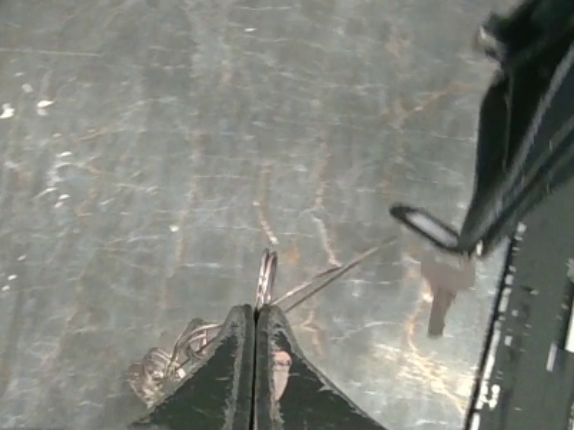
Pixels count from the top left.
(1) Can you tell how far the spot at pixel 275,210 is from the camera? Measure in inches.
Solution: Approx. 16.2 inches
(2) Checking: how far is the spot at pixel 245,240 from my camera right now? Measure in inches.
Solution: Approx. 15.7 inches
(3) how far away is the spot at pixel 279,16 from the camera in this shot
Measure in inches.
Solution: Approx. 18.7 inches
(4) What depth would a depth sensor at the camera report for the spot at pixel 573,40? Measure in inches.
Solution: Approx. 9.0 inches
